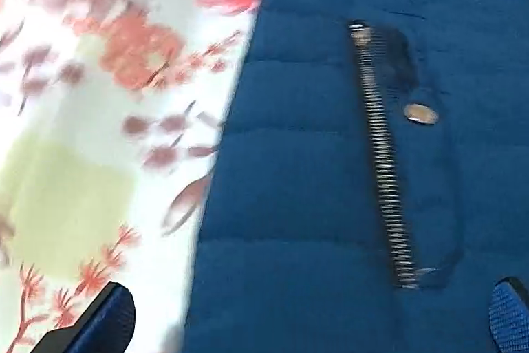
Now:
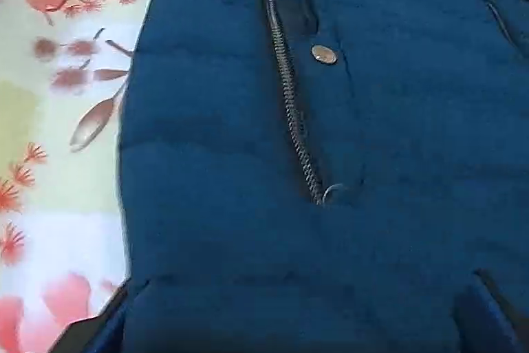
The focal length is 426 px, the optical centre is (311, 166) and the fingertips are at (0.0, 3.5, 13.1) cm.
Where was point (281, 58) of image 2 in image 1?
[374, 123]
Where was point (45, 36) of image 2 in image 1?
[135, 114]
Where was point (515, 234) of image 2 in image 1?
out of view
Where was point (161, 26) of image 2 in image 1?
[250, 96]
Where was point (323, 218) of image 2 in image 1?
[414, 307]
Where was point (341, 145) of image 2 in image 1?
[436, 218]
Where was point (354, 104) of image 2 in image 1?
[450, 168]
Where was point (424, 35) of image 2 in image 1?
[527, 75]
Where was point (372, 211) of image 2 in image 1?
[467, 292]
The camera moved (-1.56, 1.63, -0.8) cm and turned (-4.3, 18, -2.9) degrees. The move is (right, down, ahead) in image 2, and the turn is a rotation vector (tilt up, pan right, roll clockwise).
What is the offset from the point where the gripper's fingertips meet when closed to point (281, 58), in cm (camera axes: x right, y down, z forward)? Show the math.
Same point in image 1: (374, 123)
Lens distortion: small
Corrected for the turn = (374, 123) rotated by (4.3, -18, 2.9) degrees = (242, 90)
Parallax in x = 242 - 281 = -39 px
Pixels from centre = 242 - 311 = -69 px
Depth = (focal length * move right - pixels from centre * move ahead) / parallax = (426 * (-1.56) - (-69) * (-0.8)) / (-39) = (-664.56 - 55.2) / (-39) = -719.76 / (-39) = 18.5 cm
Right of the camera = (x - centre x) * depth / focal length = (281 - 311) * 18.5 / 426 = -1.3 cm
Down from the camera = (y - centre y) * depth / focal length = (58 - 166) * 18.5 / 426 = -4.7 cm
Offset = (right, down, depth) - fingertips = (-1.3, -4.7, 18.5) - (0.0, 3.5, 13.1) = (-1.3, -8.2, 5.4) cm
Would closing now pinch that exact spot? no
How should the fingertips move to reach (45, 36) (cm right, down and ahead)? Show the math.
Same point in image 1: (135, 114)
Lens distortion: too large to triangulate
Depth ~ 16.5 cm
Right of the camera ~ -12.5 cm
Down from the camera ~ -6.1 cm
Offset = (right, down, depth) - fingertips = (-12.5, -6.1, 16.5) - (0.0, 3.5, 13.1) = (-12.5, -9.6, 3.4) cm
Would closing now pinch that exact spot? no
